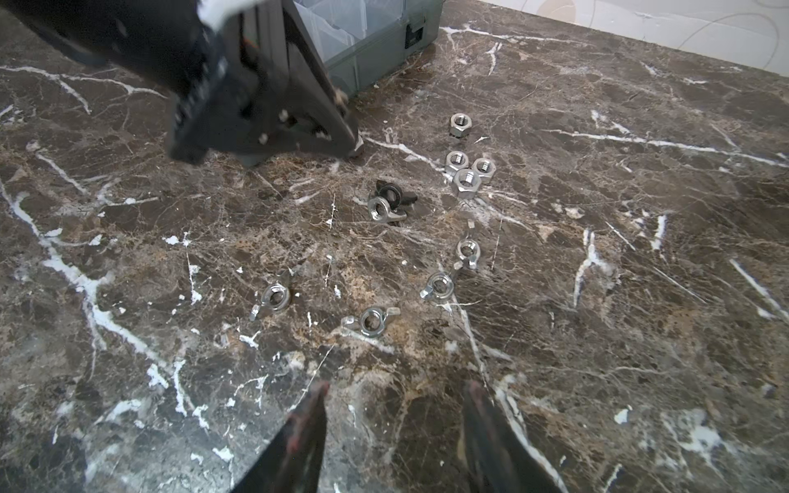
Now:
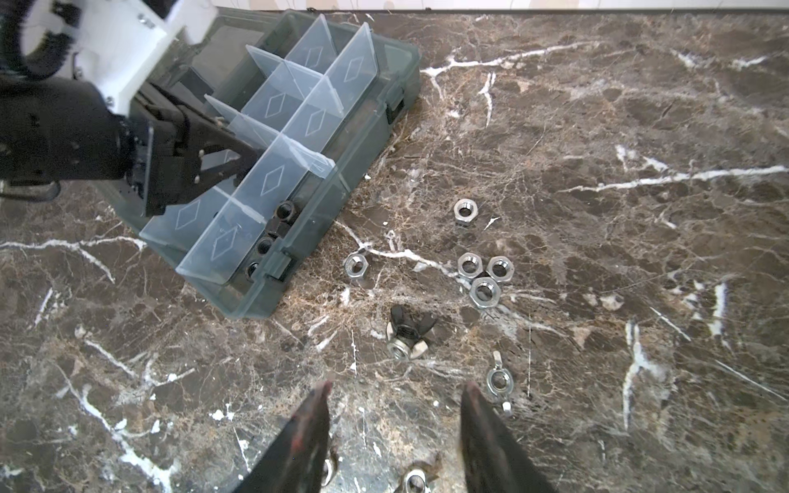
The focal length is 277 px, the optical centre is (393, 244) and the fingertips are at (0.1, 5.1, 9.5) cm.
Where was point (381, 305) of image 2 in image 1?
[368, 179]
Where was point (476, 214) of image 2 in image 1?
[469, 127]
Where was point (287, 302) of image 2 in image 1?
[275, 161]
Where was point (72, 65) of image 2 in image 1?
out of view
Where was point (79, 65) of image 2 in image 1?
out of view
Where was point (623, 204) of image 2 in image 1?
[592, 148]
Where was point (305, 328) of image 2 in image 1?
[287, 184]
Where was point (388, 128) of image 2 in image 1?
[404, 53]
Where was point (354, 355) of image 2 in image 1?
[332, 213]
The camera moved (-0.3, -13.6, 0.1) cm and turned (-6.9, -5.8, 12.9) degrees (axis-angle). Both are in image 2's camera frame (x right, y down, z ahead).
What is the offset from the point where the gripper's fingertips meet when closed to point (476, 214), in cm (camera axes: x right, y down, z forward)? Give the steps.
Same point in image 1: (469, 127)
Lens distortion: small
Corrected for the turn = (469, 127) rotated by (6.9, 5.8, -12.9) degrees = (471, 62)
Shift in y = 62 - 214 = -152 px
Pixels from centre = 62 - 244 = -182 px
Depth = (focal length * move down - pixels from centre * move ahead) / shift = (277 * (-13.6) - (-182) * 0.1) / (-152) = (-3767.2 - (-18.2)) / (-152) = -3749 / (-152) = 24.7 cm
Right of the camera: about 7.4 cm
Down from the camera: about -2.5 cm
From the fingertips = (right, down, depth) - fingertips = (7.4, -2.5, 24.7) - (0.1, 5.1, 9.5) = (7.3, -7.6, 15.2) cm
Between the fingers? no
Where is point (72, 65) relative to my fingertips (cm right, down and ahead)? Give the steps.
Same point in image 1: out of view, so can't triangulate
Estimated depth: about 16.4 cm
Right of the camera: about -19.1 cm
Down from the camera: about -9.9 cm
From the fingertips = (right, down, depth) - fingertips = (-19.1, -9.9, 16.4) - (0.1, 5.1, 9.5) = (-19.2, -15.0, 6.9) cm
Between the fingers? no
